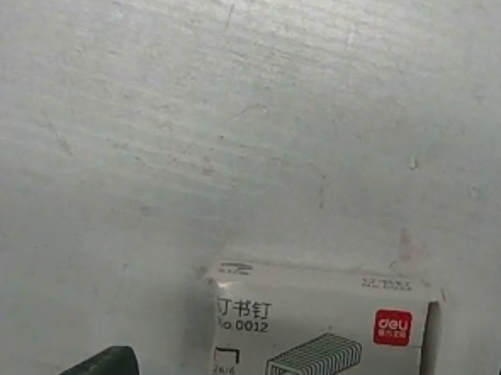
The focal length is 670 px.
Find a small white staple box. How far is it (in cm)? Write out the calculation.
Location: (308, 335)
Edges: (216, 325), (427, 347)
Span in pixels = √((427 − 216)² + (347 − 325)²) = 212 px
Real span ≈ 5.0 cm
Distance = focal length × real span ÷ span in pixels = 670 × 5.0 ÷ 212 = 15.8 cm
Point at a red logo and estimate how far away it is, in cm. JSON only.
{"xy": [391, 321], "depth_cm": 15.7}
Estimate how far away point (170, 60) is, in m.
0.158
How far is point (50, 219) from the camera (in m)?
0.169
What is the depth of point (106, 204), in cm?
16.8
